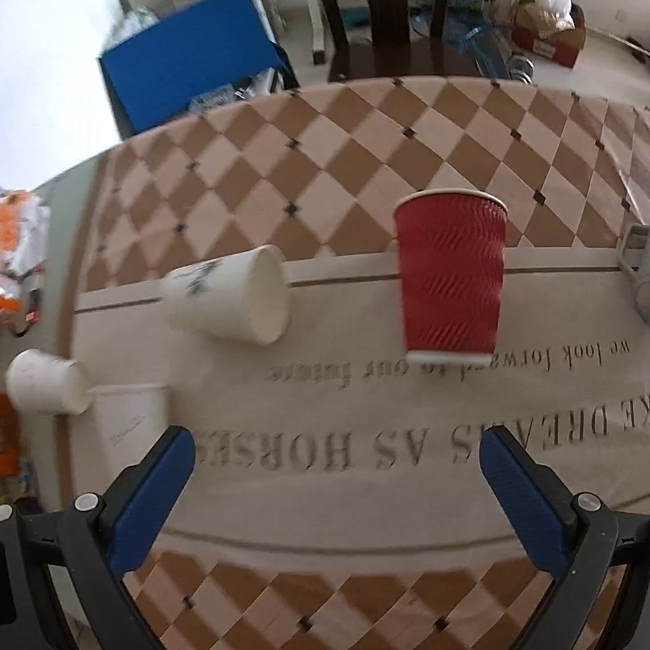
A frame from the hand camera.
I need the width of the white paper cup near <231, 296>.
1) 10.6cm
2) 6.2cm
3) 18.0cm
2
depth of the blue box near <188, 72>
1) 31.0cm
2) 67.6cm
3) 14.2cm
2
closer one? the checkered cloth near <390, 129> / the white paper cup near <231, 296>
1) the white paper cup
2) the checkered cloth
1
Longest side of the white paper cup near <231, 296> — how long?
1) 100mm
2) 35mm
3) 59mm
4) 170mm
1
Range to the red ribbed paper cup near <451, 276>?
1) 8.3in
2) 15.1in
1
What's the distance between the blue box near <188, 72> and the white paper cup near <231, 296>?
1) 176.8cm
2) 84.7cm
2
